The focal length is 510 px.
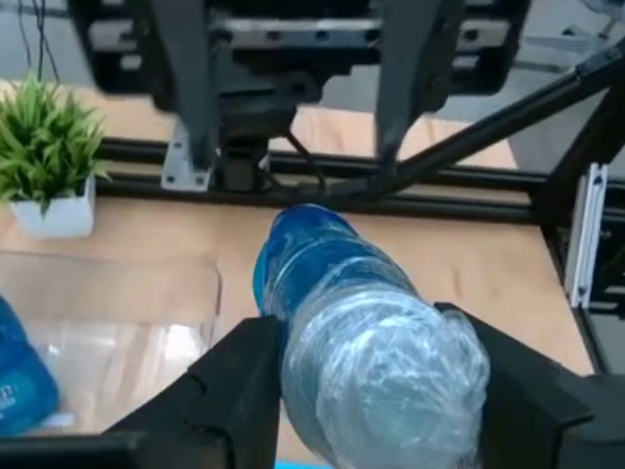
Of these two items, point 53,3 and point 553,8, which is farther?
point 553,8

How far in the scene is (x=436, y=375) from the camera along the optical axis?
0.072 meters

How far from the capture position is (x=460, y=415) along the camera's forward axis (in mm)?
71

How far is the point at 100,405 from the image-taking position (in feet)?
1.358

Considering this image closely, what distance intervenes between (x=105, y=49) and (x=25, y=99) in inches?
9.99

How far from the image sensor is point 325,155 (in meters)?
0.609

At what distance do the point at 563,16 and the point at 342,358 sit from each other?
2927 mm

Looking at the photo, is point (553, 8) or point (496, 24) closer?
point (496, 24)

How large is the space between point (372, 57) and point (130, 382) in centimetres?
34.3

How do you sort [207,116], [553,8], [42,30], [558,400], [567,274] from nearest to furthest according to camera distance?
1. [558,400]
2. [207,116]
3. [567,274]
4. [42,30]
5. [553,8]

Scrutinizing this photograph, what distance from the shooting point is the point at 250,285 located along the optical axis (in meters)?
0.505

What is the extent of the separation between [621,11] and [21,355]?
246.2cm

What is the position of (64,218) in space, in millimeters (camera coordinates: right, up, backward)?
(-236, 16, -476)

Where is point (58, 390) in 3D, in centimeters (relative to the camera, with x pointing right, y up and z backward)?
(-21.2, -13.0, -41.6)

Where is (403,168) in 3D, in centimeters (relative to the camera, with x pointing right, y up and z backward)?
(9.7, 7.1, -54.1)

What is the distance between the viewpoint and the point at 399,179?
544 millimetres

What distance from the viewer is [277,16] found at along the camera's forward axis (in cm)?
21.1

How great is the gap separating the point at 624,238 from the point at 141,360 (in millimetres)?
579

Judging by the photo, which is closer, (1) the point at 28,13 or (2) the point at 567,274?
(2) the point at 567,274

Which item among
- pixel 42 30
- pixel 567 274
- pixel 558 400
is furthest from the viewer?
pixel 42 30

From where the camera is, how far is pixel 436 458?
69 millimetres

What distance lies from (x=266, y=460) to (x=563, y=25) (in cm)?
286.3

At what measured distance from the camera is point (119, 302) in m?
0.475
